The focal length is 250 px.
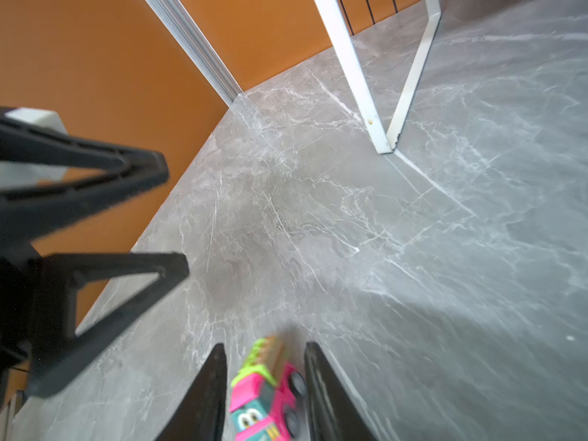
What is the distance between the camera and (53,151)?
7.7cm

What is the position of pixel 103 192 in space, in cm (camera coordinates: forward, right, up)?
(7.2, -6.1, 0.8)

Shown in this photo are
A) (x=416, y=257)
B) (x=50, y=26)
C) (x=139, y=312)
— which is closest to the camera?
(x=139, y=312)

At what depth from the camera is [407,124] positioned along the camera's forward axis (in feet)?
0.754

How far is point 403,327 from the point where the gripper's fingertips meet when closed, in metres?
0.088

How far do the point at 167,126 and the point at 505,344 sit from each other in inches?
24.11

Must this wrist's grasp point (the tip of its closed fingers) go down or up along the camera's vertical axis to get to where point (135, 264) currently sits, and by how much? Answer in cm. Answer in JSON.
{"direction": "up", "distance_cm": 2.4}

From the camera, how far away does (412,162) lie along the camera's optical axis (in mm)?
204

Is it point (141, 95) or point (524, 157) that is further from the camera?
point (141, 95)

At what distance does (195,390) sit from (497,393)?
12.3cm

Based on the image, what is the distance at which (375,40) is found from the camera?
35.5cm

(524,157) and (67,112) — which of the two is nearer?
(524,157)

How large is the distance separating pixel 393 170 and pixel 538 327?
122 millimetres

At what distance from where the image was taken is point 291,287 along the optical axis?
0.653ft

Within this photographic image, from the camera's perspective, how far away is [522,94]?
187 mm

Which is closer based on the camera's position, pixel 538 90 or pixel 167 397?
pixel 538 90

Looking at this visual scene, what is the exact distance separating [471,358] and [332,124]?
0.782 feet

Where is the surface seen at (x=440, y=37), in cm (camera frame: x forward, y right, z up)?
(27.4, 15.1, 18.0)

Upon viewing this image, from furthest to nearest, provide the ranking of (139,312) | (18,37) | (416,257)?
1. (18,37)
2. (416,257)
3. (139,312)

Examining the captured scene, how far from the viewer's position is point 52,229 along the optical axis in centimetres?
6.4

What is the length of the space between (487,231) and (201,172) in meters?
0.423

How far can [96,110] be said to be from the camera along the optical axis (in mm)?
424

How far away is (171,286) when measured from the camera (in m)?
0.127

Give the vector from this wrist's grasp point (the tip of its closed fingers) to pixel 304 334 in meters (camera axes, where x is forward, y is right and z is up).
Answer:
(0.077, 0.019, -0.024)

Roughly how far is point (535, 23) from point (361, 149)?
0.153 m

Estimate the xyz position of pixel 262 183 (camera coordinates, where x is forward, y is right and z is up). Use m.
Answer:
(0.310, -0.041, 0.044)

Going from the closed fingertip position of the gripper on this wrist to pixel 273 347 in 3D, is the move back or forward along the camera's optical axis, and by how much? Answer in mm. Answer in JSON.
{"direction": "forward", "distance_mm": 57}
